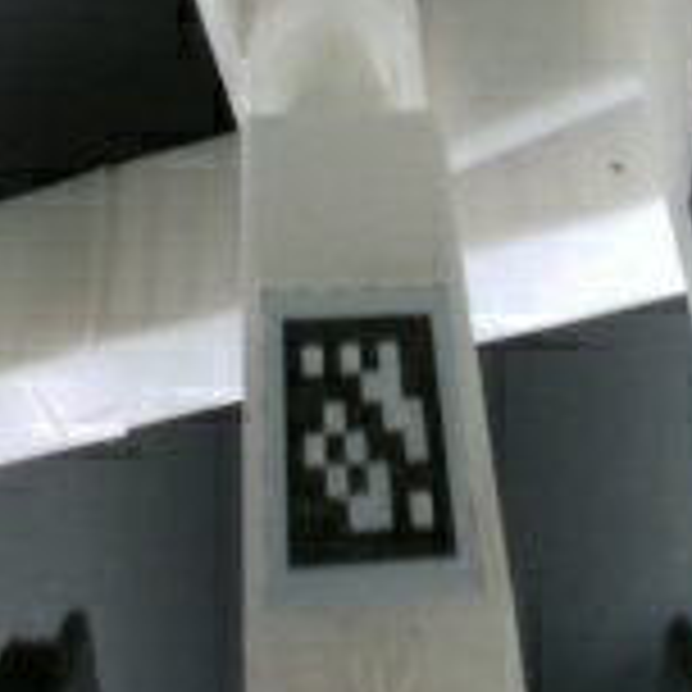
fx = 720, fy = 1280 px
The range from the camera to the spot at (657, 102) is 10.7 centimeters.
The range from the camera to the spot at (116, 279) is 14.5 centimeters.
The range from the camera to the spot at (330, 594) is 7.5 centimeters.
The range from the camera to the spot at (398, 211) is 9.2 centimeters.
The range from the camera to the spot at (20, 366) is 14.3 centimeters.
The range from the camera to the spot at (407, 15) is 11.2 centimeters.
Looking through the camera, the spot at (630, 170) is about 13.1 centimeters away.
